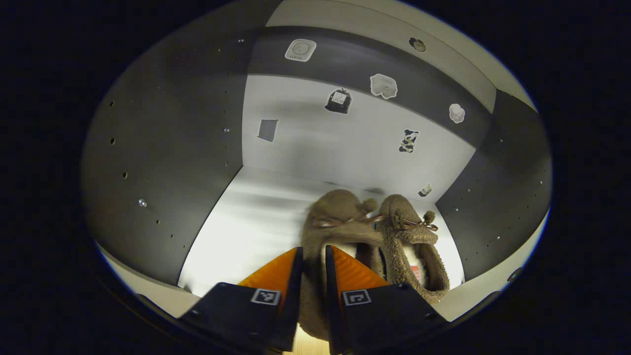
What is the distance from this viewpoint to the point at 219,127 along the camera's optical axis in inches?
6.75

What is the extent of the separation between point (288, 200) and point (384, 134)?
203mm

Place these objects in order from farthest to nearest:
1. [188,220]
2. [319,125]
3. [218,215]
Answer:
[319,125] > [218,215] > [188,220]

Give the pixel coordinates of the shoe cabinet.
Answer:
[162, 148]

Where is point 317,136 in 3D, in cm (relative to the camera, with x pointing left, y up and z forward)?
(-0.6, 7.8, 25.0)

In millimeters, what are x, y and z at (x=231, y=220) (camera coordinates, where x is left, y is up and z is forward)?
(111, -64, 184)

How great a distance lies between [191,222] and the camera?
141mm

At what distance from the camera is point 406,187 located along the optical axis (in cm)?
31.5

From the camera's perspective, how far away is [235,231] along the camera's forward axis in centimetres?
17.1

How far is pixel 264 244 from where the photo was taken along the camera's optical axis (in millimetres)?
169

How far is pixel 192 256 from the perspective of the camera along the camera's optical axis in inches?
4.80

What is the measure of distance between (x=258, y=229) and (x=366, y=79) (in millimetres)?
285

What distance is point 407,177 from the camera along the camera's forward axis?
0.971 feet

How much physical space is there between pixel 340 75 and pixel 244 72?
14.6cm

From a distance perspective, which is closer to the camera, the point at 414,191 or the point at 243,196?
the point at 243,196

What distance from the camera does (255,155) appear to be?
27.6 centimetres

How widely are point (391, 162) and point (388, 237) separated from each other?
0.545 ft

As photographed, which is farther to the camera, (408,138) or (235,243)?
(408,138)
